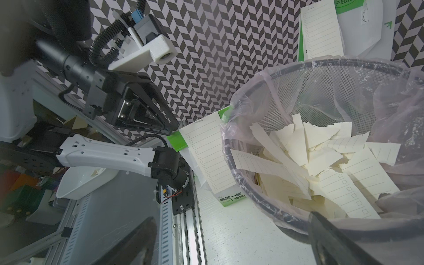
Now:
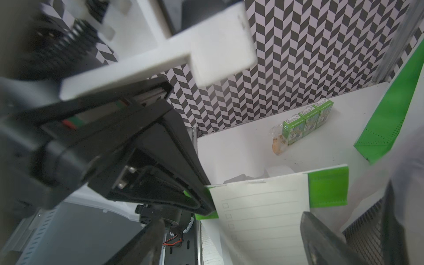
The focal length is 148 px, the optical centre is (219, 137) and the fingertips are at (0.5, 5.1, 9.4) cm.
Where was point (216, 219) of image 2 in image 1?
[186, 147]
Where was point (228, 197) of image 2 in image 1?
[188, 132]
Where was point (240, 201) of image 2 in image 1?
[194, 133]
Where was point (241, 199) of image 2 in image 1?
[194, 131]
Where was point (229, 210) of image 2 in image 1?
[190, 138]
